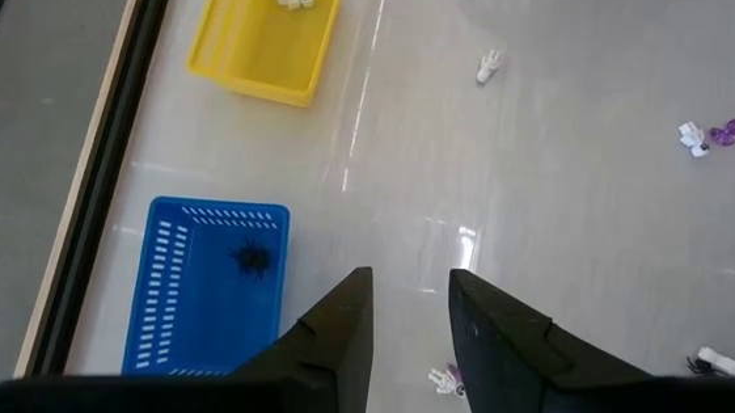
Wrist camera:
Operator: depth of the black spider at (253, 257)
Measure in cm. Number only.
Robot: 38.5
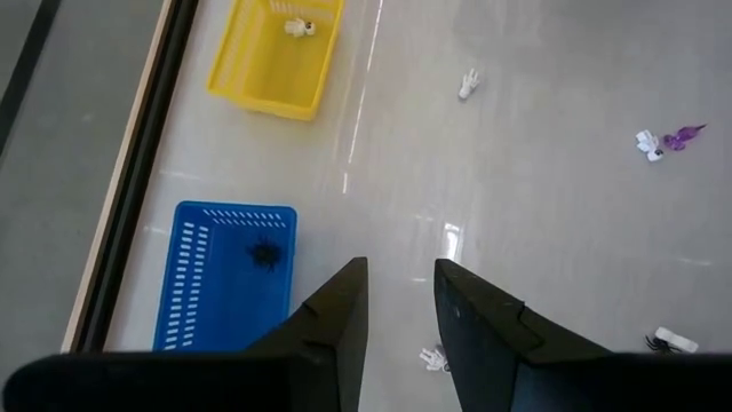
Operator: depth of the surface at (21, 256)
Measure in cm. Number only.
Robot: 124.0
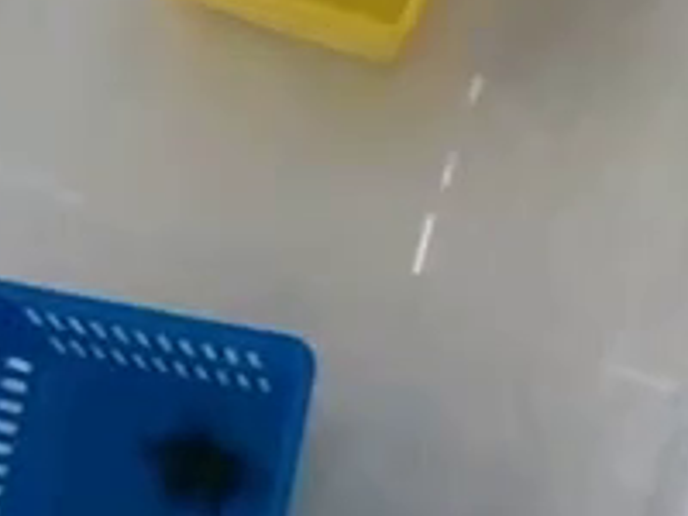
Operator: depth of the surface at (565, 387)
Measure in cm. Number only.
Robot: 36.9
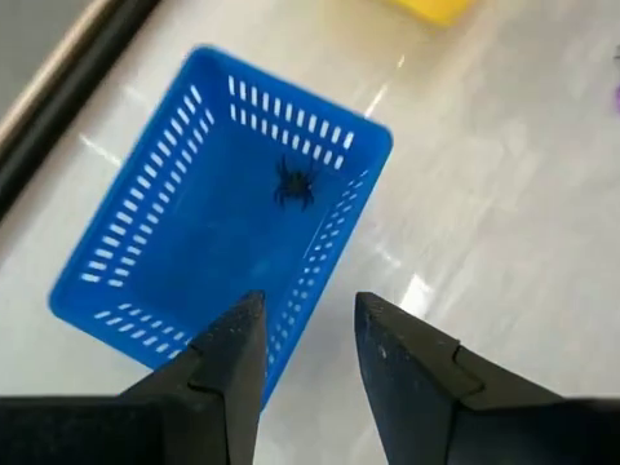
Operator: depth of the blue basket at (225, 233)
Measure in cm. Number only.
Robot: 25.1
